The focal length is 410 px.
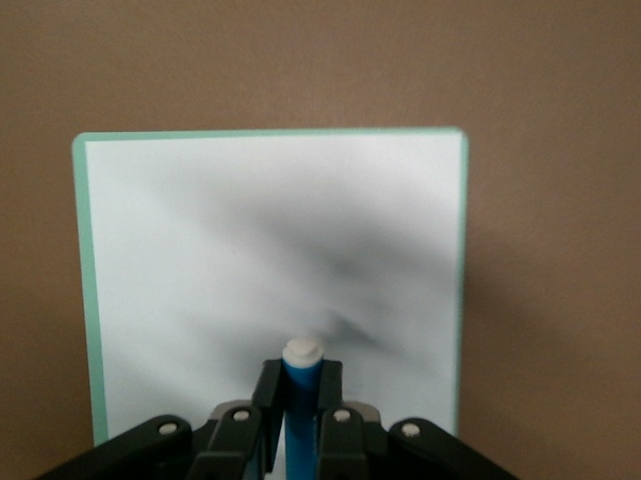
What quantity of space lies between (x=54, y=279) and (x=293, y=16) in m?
0.209

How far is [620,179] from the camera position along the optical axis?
0.211 meters

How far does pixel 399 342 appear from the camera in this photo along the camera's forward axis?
233 mm

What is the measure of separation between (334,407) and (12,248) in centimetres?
23.7

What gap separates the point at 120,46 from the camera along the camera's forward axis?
9.14 inches

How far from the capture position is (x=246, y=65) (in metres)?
0.226

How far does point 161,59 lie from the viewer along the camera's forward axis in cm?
23.0

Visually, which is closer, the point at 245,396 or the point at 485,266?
the point at 485,266

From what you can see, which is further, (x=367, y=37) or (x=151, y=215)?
(x=151, y=215)

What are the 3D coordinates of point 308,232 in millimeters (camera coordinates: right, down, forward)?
(-7, -4, 231)

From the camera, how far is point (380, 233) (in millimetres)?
227

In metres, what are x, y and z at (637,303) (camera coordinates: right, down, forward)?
(0.172, 0.035, 0.218)

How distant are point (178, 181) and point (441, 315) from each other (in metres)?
0.167

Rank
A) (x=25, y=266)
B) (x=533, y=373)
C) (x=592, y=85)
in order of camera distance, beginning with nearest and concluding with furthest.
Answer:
1. (x=592, y=85)
2. (x=533, y=373)
3. (x=25, y=266)

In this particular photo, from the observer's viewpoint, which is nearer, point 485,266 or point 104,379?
point 485,266

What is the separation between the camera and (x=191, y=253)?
9.45 inches

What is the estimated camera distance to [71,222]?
248mm

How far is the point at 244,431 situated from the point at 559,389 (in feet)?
0.646

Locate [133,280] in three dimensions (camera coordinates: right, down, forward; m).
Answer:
(-0.111, 0.024, 0.246)

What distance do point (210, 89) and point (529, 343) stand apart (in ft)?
0.747

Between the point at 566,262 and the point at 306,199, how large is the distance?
0.481ft

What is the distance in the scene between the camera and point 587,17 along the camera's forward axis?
0.205 m

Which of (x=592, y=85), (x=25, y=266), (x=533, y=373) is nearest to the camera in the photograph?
(x=592, y=85)
